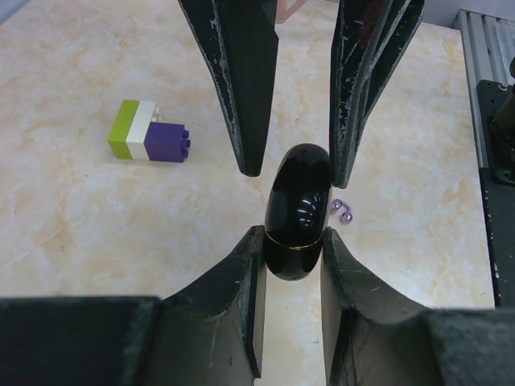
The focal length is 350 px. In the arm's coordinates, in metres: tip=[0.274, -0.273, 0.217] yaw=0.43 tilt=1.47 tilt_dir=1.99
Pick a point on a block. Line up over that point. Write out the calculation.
Block: pixel (166, 142)
Spot straight below the gripper: (292, 238)
Gap right in the picture ≈ -0.127 m
Gap up in the picture ≈ 0.194 m
Picture right, in the arm's axes = (cos(yaw), sin(yaw)) = (cos(0.43), sin(0.43)) = (0.909, 0.417)
Picture up, in the arm's axes = (-sin(yaw), cos(yaw)) = (-0.417, 0.909)
Move = gap right × picture right + gap up × picture up = -0.127 × (0.909, 0.417) + 0.194 × (-0.417, 0.909) = (-0.196, 0.123) m
Target = tip + move = (0.274, -0.273) + (-0.196, 0.123) = (0.078, -0.150) m
Length of the move = √((-0.196)² + 0.123²) = 0.231 m
Lined up to begin with (within 0.02 m)? 0.231 ≥ 0.02, so no
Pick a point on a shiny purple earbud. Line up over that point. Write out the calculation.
Shiny purple earbud: pixel (347, 216)
Spot straight below the gripper: (292, 238)
Gap right in the picture ≈ 0.074 m
Gap up in the picture ≈ 0.128 m
Picture right, in the arm's axes = (cos(yaw), sin(yaw)) = (cos(0.43), sin(0.43)) = (0.909, 0.417)
Picture up, in the arm's axes = (-sin(yaw), cos(yaw)) = (-0.417, 0.909)
Move = gap right × picture right + gap up × picture up = 0.074 × (0.909, 0.417) + 0.128 × (-0.417, 0.909) = (0.014, 0.147) m
Target = tip + move = (0.274, -0.273) + (0.014, 0.147) = (0.288, -0.126) m
Length of the move = √(0.014² + 0.147²) = 0.148 m
Lined up to begin with (within 0.02 m)? 0.148 ≥ 0.02, so no
